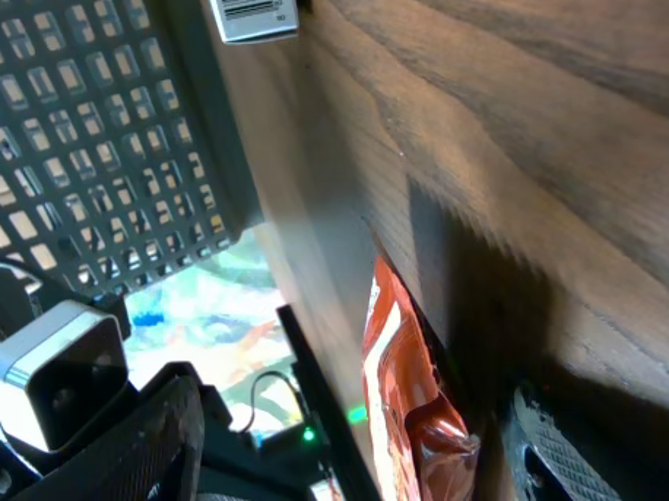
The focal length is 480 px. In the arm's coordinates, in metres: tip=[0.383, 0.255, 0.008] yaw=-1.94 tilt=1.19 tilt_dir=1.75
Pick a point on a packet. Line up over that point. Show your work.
Packet: at (427, 449)
Going straight down, the gripper lands at: (413, 378)
Gap right in the picture ≈ 0.012 m
Gap up in the picture ≈ -0.007 m
Picture right, in the arm's axes = (cos(yaw), sin(yaw)) = (cos(-1.94), sin(-1.94)) = (-0.361, -0.933)
Picture up, in the arm's axes = (-sin(yaw), cos(yaw)) = (0.933, -0.361)
Move = gap right · picture right + gap up · picture up = 0.012 · (-0.361, -0.933) + (-0.007) · (0.933, -0.361) = (-0.011, -0.009) m
New position = tip + move = (0.383, 0.255) + (-0.011, -0.009) = (0.372, 0.246) m
Length of the move = √((-0.011)² + (-0.009)²) = 0.014 m
Lined up before the move (within 0.02 m)? 0.014 < 0.02, so yes
